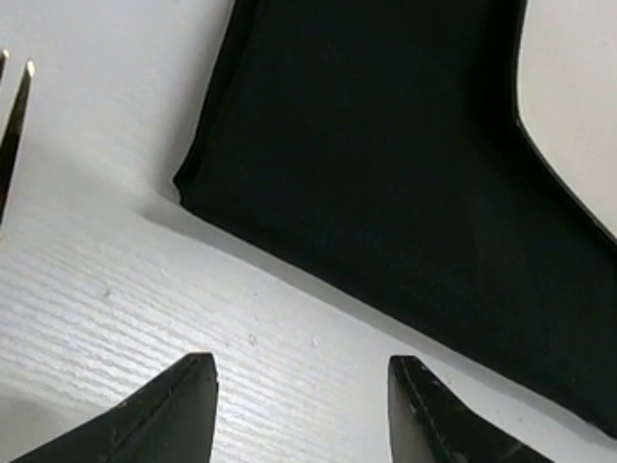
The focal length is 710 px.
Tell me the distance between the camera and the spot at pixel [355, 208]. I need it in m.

Around 0.236 m

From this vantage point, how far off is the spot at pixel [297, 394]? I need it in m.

Around 0.226 m

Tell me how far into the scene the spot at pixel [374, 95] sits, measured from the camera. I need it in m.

Around 0.254 m

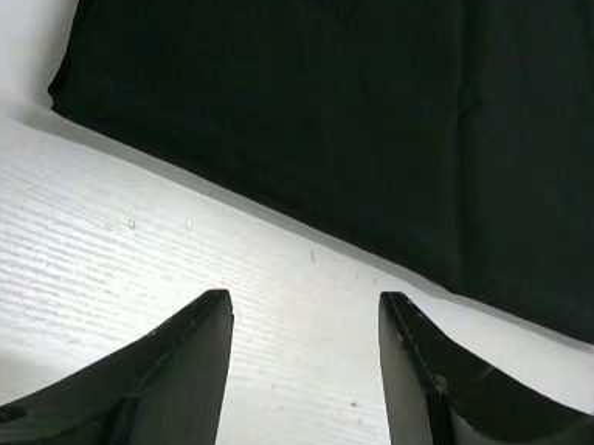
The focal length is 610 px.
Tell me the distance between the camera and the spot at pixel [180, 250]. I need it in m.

Around 0.240 m

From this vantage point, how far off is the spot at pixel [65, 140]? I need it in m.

Around 0.218 m

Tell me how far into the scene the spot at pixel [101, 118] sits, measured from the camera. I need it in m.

Around 0.212 m

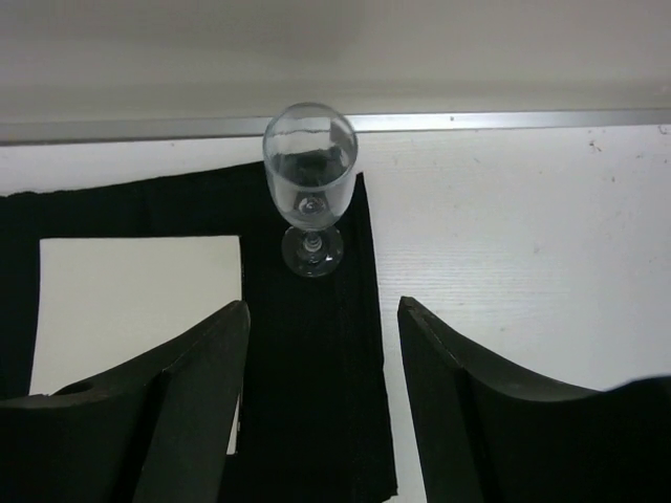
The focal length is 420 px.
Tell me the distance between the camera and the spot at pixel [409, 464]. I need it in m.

Around 0.404 m

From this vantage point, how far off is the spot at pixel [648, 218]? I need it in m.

Around 0.448 m

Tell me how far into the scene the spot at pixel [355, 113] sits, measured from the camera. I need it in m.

Around 0.461 m

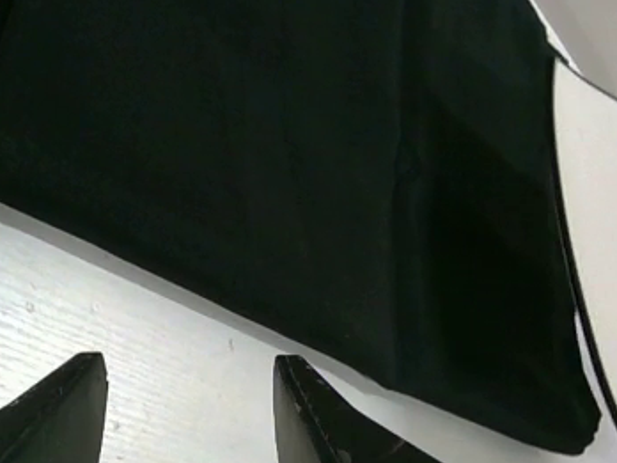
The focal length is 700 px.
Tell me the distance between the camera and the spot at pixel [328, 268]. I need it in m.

Around 0.307 m

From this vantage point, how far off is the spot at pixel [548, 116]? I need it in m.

Around 0.574 m

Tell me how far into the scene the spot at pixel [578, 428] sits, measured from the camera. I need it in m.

Around 0.471 m

